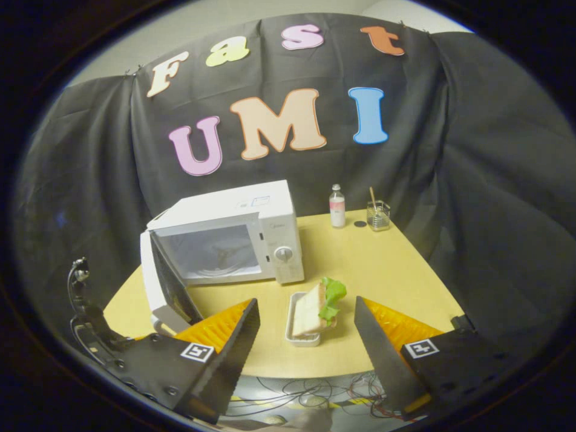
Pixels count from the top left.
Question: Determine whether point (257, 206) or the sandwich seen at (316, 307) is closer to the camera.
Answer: Measured from the camera, the closer of point (257, 206) and the sandwich seen at (316, 307) is the sandwich seen at (316, 307).

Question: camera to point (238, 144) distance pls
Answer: The camera is separated from point (238, 144) by 0.741 m.

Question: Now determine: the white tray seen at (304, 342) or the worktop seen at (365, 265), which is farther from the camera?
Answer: Of the pair the white tray seen at (304, 342) and the worktop seen at (365, 265), the one farther out is the worktop.

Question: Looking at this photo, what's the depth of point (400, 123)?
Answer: Point (400, 123) appears at a camera distance of 0.635 m.

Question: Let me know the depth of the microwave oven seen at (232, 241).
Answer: From where the picture was taken, the microwave oven seen at (232, 241) is about 0.661 m away.

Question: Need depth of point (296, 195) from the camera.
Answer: Looking through the camera, point (296, 195) is about 0.843 m away.

